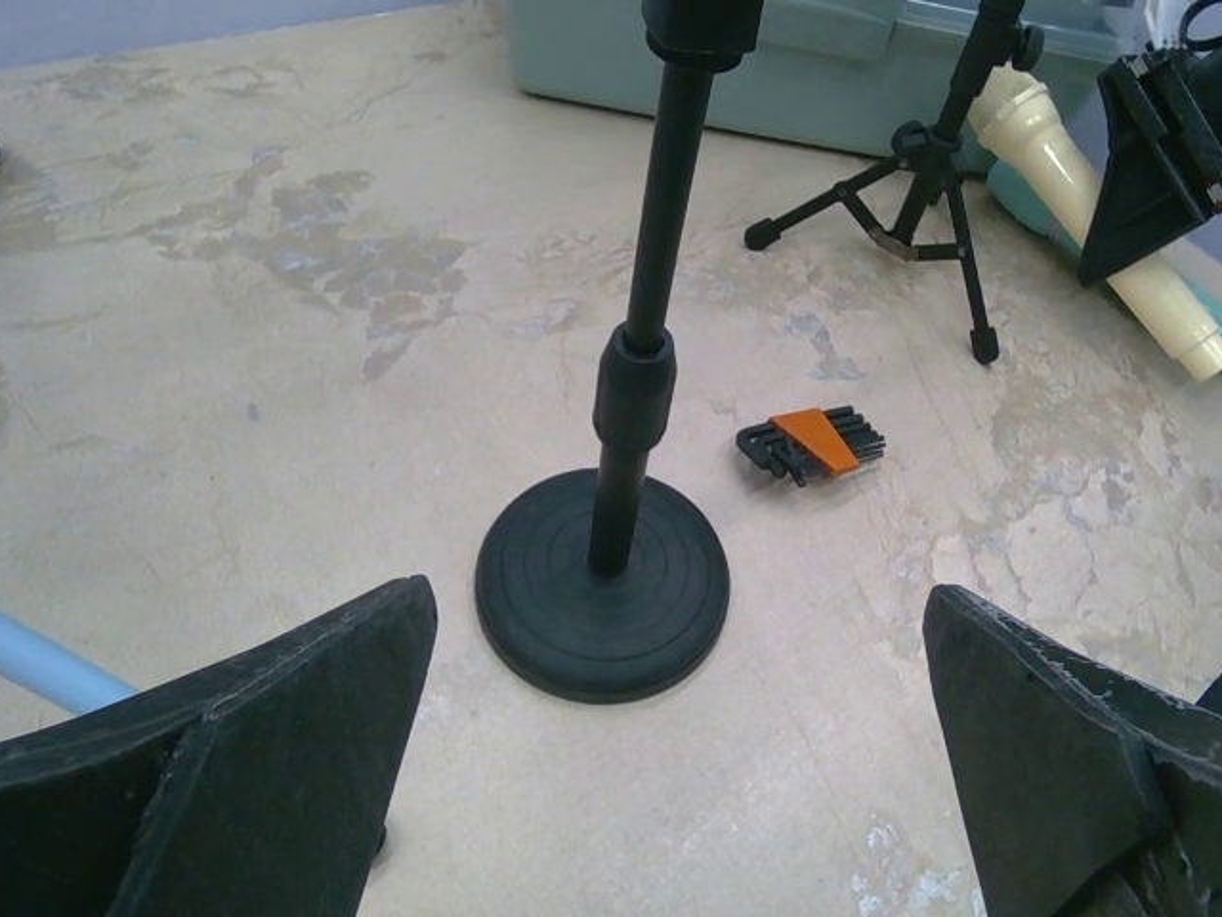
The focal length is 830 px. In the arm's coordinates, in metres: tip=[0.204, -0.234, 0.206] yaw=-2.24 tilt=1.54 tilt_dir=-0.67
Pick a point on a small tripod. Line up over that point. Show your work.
Small tripod: pixel (1003, 42)
Spot straight below the gripper: (610, 874)
Gap right in the picture ~ 0.160 m
Gap up in the picture ~ 0.361 m
Picture right, in the arm's axes = (cos(yaw), sin(yaw)) = (cos(-2.24), sin(-2.24)) = (-0.620, -0.784)
Picture up, in the arm's axes = (-sin(yaw), cos(yaw)) = (0.784, -0.620)
Move = gap right * picture right + gap up * picture up = 0.160 * (-0.620, -0.784) + 0.361 * (0.784, -0.620) = (0.184, -0.349) m
Goal = tip + move = (0.204, -0.234) + (0.184, -0.349) = (0.388, -0.583) m
Length of the move = sqrt(0.184**2 + (-0.349)**2) = 0.395 m
Lined up already (within 0.02 m)? 0.395 >= 0.02, so no
